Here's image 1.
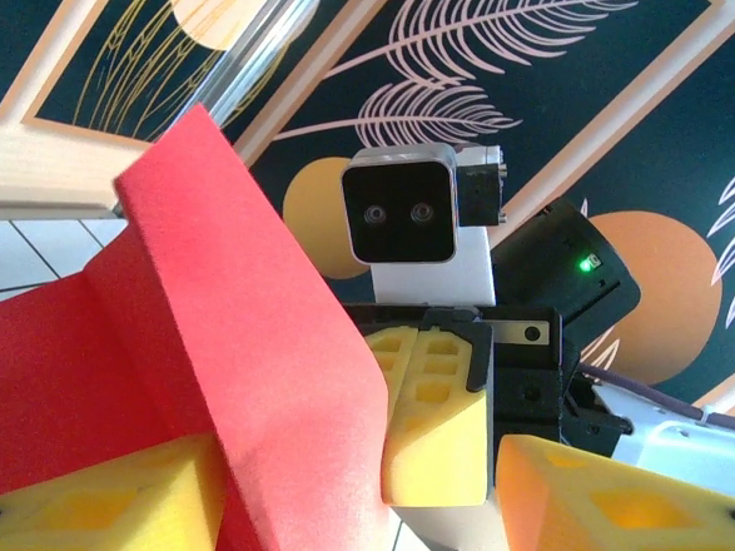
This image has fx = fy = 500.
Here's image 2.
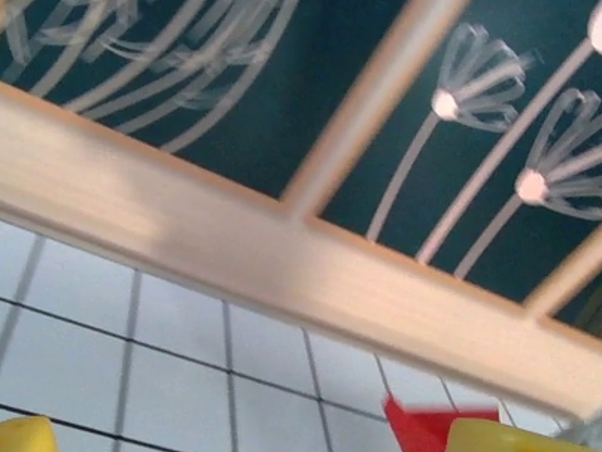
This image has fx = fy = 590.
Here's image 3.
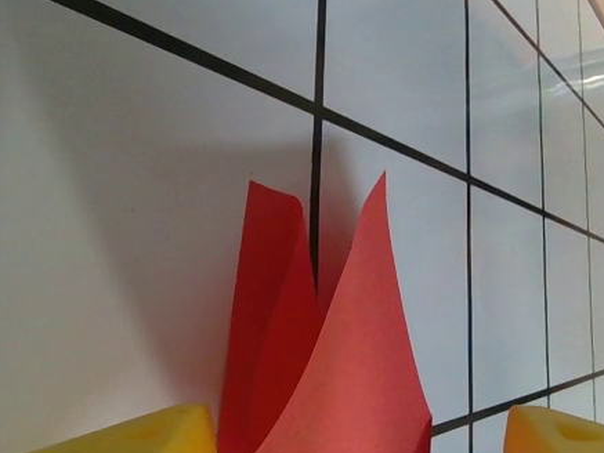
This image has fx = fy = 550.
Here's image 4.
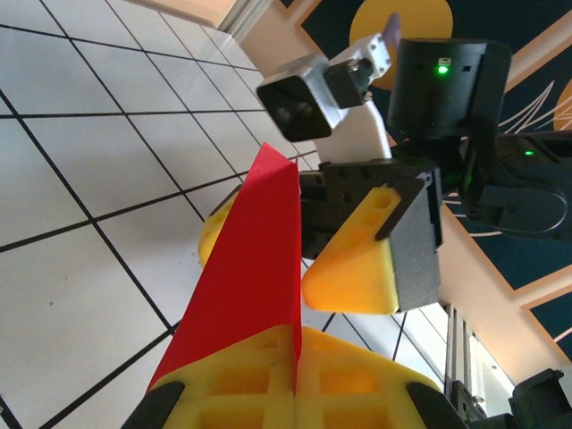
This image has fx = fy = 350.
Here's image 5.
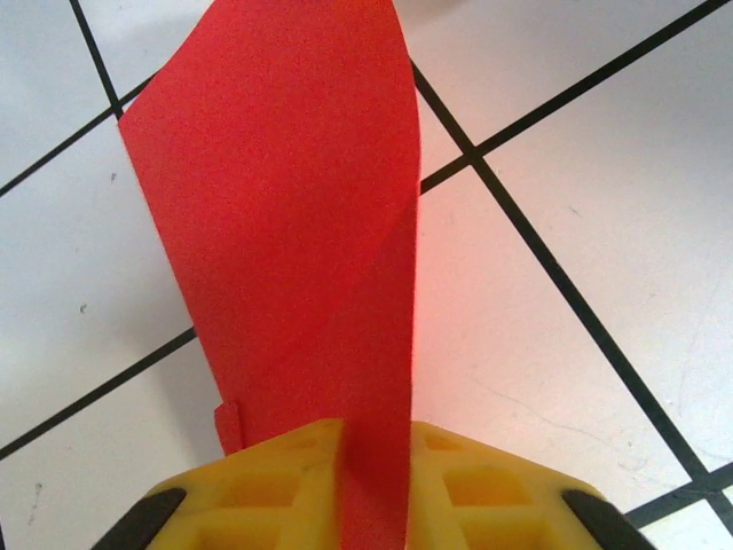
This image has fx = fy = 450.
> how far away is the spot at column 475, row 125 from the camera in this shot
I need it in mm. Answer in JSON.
{"value_mm": 134}
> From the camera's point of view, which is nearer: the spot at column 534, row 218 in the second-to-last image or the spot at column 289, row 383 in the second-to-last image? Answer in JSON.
{"value": "spot at column 289, row 383 in the second-to-last image"}
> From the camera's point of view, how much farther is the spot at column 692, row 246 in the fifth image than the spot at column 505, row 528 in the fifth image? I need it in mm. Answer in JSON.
{"value_mm": 53}
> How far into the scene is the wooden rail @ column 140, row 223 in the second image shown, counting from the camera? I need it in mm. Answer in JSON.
{"value_mm": 597}
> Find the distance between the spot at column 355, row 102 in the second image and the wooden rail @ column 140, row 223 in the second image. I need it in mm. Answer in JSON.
{"value_mm": 246}
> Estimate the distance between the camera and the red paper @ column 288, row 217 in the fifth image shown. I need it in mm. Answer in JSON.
{"value_mm": 135}
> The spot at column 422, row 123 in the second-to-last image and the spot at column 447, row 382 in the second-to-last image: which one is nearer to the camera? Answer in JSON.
{"value": "spot at column 422, row 123 in the second-to-last image"}
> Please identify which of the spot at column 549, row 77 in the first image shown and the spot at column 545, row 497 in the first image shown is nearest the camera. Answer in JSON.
{"value": "spot at column 545, row 497 in the first image shown"}
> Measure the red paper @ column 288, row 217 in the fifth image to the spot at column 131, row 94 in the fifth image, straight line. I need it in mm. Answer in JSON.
{"value_mm": 98}
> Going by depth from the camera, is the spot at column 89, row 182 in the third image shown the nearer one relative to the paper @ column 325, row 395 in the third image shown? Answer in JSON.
{"value": true}
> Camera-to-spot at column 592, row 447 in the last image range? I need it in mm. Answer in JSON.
{"value_mm": 109}
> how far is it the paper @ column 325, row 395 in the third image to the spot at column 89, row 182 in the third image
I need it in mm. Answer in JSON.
{"value_mm": 82}
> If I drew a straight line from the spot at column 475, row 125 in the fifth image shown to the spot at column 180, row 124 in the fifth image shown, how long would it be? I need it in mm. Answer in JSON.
{"value_mm": 101}
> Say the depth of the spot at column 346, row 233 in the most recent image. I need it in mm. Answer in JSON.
{"value_mm": 126}
